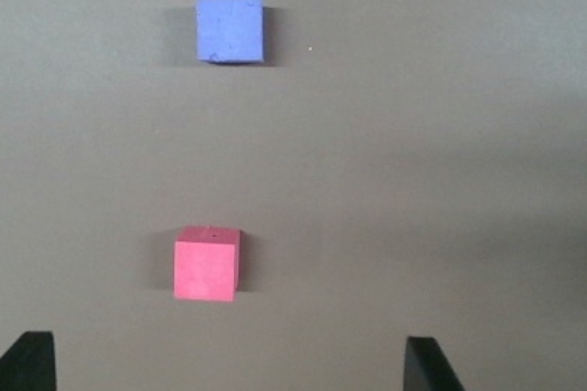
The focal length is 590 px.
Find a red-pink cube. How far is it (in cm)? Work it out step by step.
Location: (207, 251)
Opposite edges: (203, 300), (208, 227)
Span in pixels = √((208 - 203)² + (300 - 227)²) = 73 px
Real span ≈ 7.6 cm
Distance = focal length × real span / span in pixels = 590 × 7.6 / 73 = 61.4 cm
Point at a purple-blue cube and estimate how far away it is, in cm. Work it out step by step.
Location: (230, 22)
Opposite edges: (197, 29), (262, 29)
Span in pixels = 262 - 197 = 65 px
Real span ≈ 6.1 cm
Distance = focal length × real span / span in pixels = 590 × 6.1 / 65 = 55.4 cm
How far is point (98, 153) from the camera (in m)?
0.637
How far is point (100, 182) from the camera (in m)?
0.640
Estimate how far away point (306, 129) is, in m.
0.628
